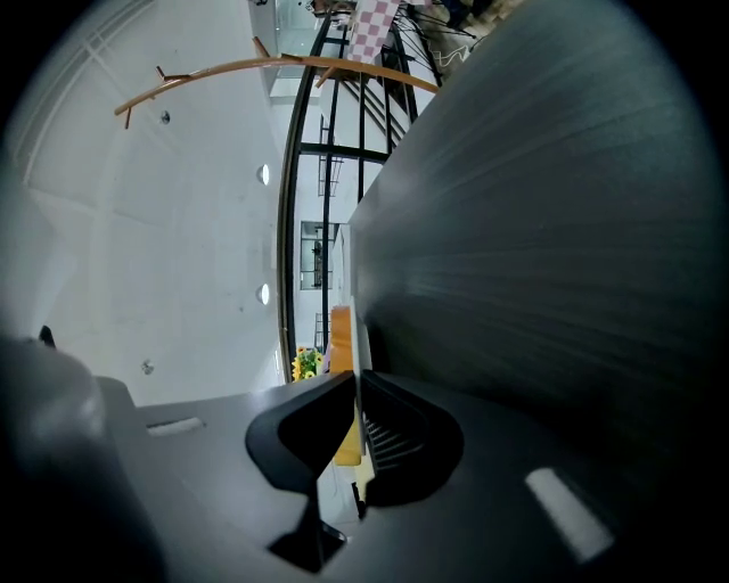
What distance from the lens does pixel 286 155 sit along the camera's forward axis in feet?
2.344

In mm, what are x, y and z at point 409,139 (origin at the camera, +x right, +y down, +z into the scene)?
(35, -106, 97)

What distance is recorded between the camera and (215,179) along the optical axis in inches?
103.45

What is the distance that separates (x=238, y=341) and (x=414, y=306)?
4.641 m

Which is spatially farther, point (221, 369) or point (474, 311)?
point (221, 369)

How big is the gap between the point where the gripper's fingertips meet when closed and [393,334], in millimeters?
50

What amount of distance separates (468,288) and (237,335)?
185.82 inches

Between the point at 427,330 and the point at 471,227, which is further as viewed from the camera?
the point at 427,330

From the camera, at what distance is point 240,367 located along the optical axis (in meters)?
3.083

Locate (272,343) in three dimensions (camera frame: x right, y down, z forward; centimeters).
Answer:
(-246.4, 152.6, 447.2)

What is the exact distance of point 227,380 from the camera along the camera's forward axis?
2557mm

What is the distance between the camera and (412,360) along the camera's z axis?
0.107 m

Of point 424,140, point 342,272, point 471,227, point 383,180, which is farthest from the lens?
point 342,272

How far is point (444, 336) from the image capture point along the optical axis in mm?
79

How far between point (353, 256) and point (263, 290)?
14.011 feet

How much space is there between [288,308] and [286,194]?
0.563 metres

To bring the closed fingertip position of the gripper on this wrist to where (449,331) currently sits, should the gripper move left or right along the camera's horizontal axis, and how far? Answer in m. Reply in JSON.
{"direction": "right", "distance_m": 0.050}

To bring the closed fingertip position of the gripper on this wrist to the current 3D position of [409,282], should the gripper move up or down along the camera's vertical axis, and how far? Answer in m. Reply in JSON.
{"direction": "up", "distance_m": 0.057}

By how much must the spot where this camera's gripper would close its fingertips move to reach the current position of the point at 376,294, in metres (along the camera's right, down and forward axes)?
(0.024, -0.048, 0.075)

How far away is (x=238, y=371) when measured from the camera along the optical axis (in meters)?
2.936

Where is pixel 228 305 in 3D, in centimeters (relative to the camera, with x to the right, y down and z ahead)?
(-307.1, 38.1, 345.8)

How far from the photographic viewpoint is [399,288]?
129 mm

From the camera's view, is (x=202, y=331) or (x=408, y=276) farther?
(x=202, y=331)

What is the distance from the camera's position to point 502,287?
4.9 cm

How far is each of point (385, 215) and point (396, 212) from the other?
25mm

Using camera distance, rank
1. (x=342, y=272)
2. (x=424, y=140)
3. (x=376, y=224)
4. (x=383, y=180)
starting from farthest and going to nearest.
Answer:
(x=342, y=272) > (x=376, y=224) > (x=383, y=180) > (x=424, y=140)

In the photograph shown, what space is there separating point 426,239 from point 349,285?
0.236 meters
